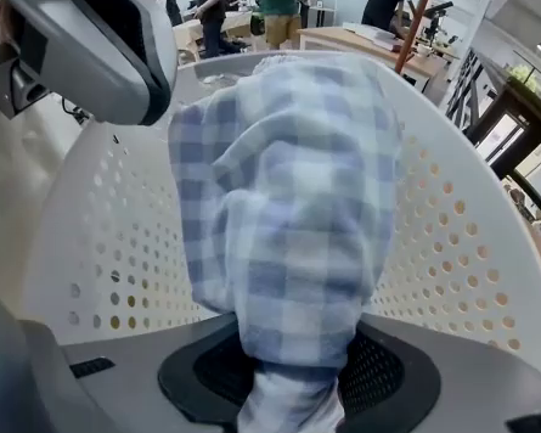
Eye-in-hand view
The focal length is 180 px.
I'm trying to figure out if the point at <376, 308> or the point at <282, 189> is closer to the camera. Which?
point at <282, 189>
What depth would a depth sensor at the camera report for the basket wall located at <467, 260>? Give it in centimeters.
7.1
is the cloth located at <286, 211> further away than 10 cm from cam
True or false?
False.
